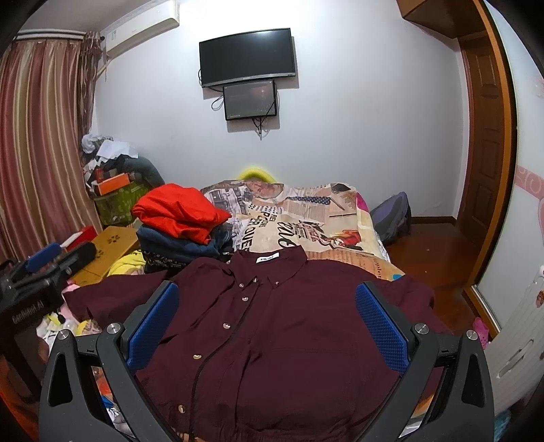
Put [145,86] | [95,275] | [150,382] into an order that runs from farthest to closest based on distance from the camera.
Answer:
[145,86] → [95,275] → [150,382]

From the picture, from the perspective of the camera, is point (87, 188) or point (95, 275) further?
point (87, 188)

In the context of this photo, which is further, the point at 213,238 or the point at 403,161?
the point at 403,161

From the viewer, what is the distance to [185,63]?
127.8cm

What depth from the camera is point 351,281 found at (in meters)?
0.402

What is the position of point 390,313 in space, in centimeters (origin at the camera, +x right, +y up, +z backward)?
(5.7, -3.9, -7.6)

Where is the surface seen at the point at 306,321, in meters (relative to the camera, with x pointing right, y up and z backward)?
(0.068, -0.153, -0.310)

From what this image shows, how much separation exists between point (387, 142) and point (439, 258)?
1.023 metres

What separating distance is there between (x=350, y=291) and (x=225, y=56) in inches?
67.09

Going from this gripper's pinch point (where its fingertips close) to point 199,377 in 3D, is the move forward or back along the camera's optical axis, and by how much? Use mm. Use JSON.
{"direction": "forward", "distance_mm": 84}

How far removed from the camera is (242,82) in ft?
4.272

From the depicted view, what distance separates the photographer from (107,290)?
482 mm

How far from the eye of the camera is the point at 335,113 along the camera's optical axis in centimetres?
138.2

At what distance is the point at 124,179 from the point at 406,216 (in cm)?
228.9

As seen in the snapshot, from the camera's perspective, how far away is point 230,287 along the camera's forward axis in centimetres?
46.1

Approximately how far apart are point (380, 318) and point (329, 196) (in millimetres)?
890

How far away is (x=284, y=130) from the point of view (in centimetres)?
149.7

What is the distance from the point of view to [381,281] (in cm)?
39.7

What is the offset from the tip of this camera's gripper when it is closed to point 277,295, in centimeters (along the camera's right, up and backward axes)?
(2.4, -10.1, -26.8)

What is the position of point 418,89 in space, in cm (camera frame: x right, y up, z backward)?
(132.0, 117.4, -113.9)

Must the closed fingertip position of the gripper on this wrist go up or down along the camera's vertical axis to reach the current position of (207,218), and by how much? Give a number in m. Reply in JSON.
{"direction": "up", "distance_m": 0.057}

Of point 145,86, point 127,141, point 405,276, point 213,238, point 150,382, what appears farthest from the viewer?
point 127,141

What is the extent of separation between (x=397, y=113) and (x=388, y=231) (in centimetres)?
98.5

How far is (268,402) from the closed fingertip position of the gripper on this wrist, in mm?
180

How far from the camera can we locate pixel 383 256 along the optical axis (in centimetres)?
70.0

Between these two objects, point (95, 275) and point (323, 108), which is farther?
point (323, 108)

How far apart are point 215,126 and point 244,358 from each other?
1.662 metres
